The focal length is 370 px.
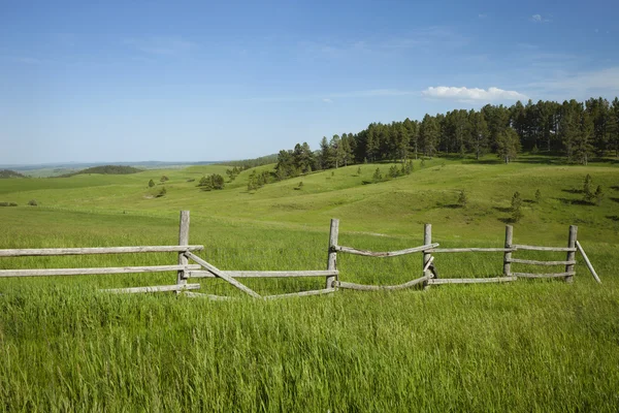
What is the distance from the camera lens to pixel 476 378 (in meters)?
3.62

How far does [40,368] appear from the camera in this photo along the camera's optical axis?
374cm

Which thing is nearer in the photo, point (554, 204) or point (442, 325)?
point (442, 325)

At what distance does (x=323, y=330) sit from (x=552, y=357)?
2624mm

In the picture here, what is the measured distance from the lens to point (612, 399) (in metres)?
3.31

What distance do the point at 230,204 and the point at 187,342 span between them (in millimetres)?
65176

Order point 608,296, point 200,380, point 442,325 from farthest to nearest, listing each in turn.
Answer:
1. point 608,296
2. point 442,325
3. point 200,380

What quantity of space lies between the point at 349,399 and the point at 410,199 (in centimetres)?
5709

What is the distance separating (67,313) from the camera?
5.57m

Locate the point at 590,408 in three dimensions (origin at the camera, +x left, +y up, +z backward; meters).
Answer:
(-2.40, -1.72, -3.19)

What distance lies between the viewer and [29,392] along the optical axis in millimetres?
2998

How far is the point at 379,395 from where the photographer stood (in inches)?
126

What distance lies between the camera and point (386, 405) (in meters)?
2.98

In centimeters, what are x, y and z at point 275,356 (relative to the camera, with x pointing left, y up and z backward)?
(34, -152, -379)

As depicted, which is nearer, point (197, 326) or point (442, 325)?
point (197, 326)

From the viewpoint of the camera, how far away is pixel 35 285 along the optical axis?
7223mm

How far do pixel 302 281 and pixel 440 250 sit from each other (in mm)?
4108

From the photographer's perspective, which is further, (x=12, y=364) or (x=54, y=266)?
(x=54, y=266)

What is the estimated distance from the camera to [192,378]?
3.35 m

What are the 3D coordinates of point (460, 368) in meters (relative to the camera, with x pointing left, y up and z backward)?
(-1.50, -1.60, -3.71)

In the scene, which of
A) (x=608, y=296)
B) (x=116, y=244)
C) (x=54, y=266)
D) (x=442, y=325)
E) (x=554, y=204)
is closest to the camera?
(x=442, y=325)

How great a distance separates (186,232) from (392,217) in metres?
46.0

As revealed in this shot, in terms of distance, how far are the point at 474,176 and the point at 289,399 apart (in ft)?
267
